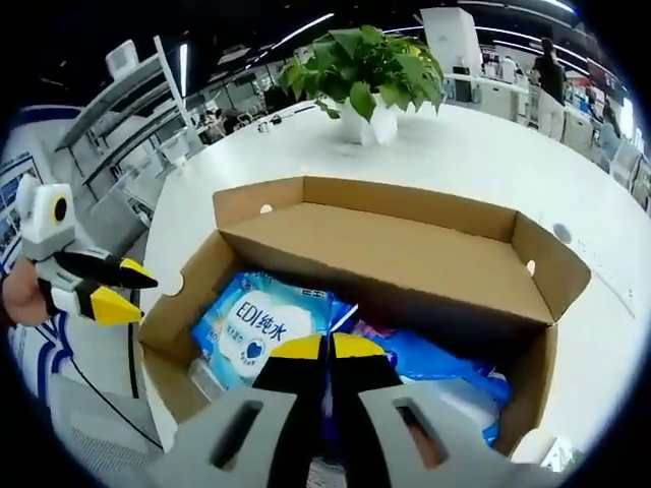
### How far is the surface at column 302, row 264 to the surface at column 482, row 296?
approx. 123 mm

### Tell me if the surface at column 211, row 105 is nearer to the camera than 11000 mm. Answer yes or no.
yes

### Please determine whether the surface at column 212, row 344 is closer to the camera than the surface at column 176, row 386. Answer yes or no.
no

### Is it more than 100 mm from the camera to the surface at column 302, row 264? Answer yes or no.
yes

### Is the surface at column 321, row 90 more in the foreground than the surface at column 484, row 218? Answer yes or no.
no

